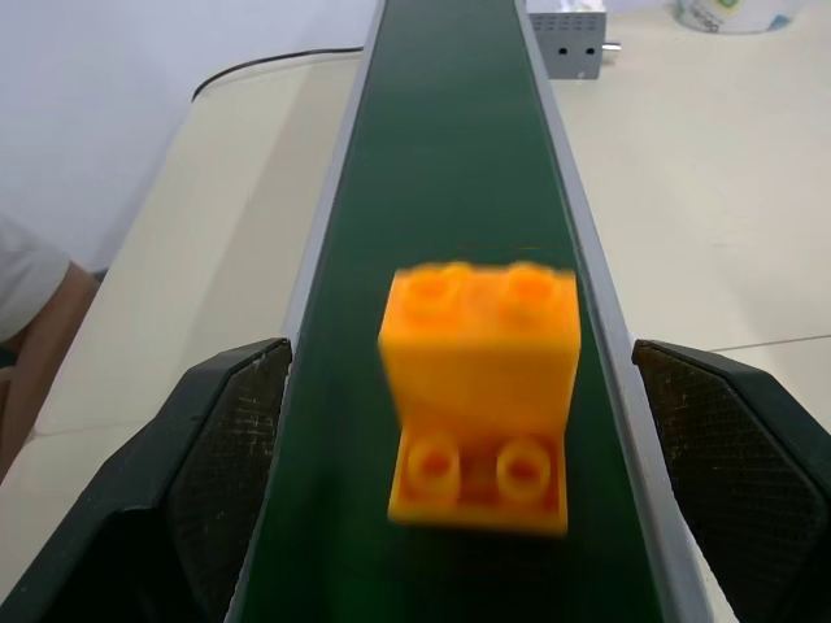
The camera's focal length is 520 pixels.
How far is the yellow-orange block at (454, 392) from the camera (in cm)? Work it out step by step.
Actual size ≈ 3.2 cm
Opposite edges: (391, 388), (570, 401)
Size in pixels = √((570 - 391)² + (401 - 388)²) = 179 px
Depth = focal length × actual size / size in pixels = 520 × 3.2 / 179 = 9.3 cm
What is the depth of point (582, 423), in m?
0.11
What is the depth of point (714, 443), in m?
0.07
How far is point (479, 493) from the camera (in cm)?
9.4
